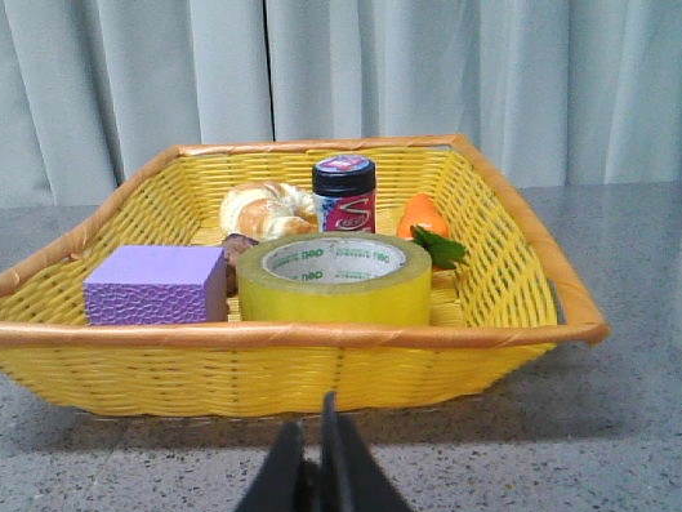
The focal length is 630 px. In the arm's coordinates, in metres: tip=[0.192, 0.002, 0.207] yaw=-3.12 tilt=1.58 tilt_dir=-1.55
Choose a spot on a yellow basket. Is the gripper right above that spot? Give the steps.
Yellow basket: pixel (271, 351)
Spot straight below the gripper: below the picture
Offset right in the picture ≈ -0.024 m
Offset up in the picture ≈ 0.150 m
Picture right, in the arm's axes = (cos(yaw), sin(yaw)) = (cos(-3.12), sin(-3.12)) = (-1.000, -0.022)
Picture up, in the arm's axes = (-sin(yaw), cos(yaw)) = (0.022, -1.000)
Move = offset right · picture right + offset up · picture up = -0.024 · (-1.000, -0.022) + 0.150 · (0.022, -1.000) = (0.027, -0.149) m
New position = tip + move = (0.192, 0.002) + (0.027, -0.149) = (0.219, -0.147) m
Length of the move = √(0.027² + (-0.149)²) = 0.151 m
Lined up (within 0.02 m)? 0.151 ≥ 0.02, so no
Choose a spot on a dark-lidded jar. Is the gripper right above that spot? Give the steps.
Dark-lidded jar: pixel (342, 196)
Spot straight below the gripper: below the picture
Offset right in the picture ≈ 0.018 m
Offset up in the picture ≈ 0.358 m
Picture right, in the arm's axes = (cos(yaw), sin(yaw)) = (cos(-3.12), sin(-3.12)) = (-1.000, -0.022)
Picture up, in the arm's axes = (-sin(yaw), cos(yaw)) = (0.022, -1.000)
Move = offset right · picture right + offset up · picture up = 0.018 · (-1.000, -0.022) + 0.358 · (0.022, -1.000) = (-0.010, -0.358) m
New position = tip + move = (0.192, 0.002) + (-0.010, -0.358) = (0.182, -0.356) m
Length of the move = √((-0.010)² + (-0.358)²) = 0.358 m
Lined up (within 0.02 m)? 0.358 ≥ 0.02, so no
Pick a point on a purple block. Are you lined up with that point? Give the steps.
Purple block: pixel (156, 286)
Spot straight below the gripper: below the picture
Offset right in the picture ≈ -0.081 m
Offset up in the picture ≈ 0.195 m
Picture right, in the arm's axes = (cos(yaw), sin(yaw)) = (cos(-3.12), sin(-3.12)) = (-1.000, -0.022)
Picture up, in the arm's axes = (-sin(yaw), cos(yaw)) = (0.022, -1.000)
Move = offset right · picture right + offset up · picture up = -0.081 · (-1.000, -0.022) + 0.195 · (0.022, -1.000) = (0.085, -0.193) m
New position = tip + move = (0.192, 0.002) + (0.085, -0.193) = (0.277, -0.191) m
Length of the move = √(0.085² + (-0.193)²) = 0.211 m
Lined up (within 0.02 m)? 0.211 ≥ 0.02, so no
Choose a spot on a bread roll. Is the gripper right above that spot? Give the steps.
Bread roll: pixel (267, 209)
Spot straight below the gripper: below the picture
Offset right in the picture ≈ -0.041 m
Offset up in the picture ≈ 0.399 m
Picture right, in the arm's axes = (cos(yaw), sin(yaw)) = (cos(-3.12), sin(-3.12)) = (-1.000, -0.022)
Picture up, in the arm's axes = (-sin(yaw), cos(yaw)) = (0.022, -1.000)
Move = offset right · picture right + offset up · picture up = -0.041 · (-1.000, -0.022) + 0.399 · (0.022, -1.000) = (0.050, -0.398) m
New position = tip + move = (0.192, 0.002) + (0.050, -0.398) = (0.242, -0.396) m
Length of the move = √(0.050² + (-0.398)²) = 0.401 m
Lined up (within 0.02 m)? 0.401 ≥ 0.02, so no
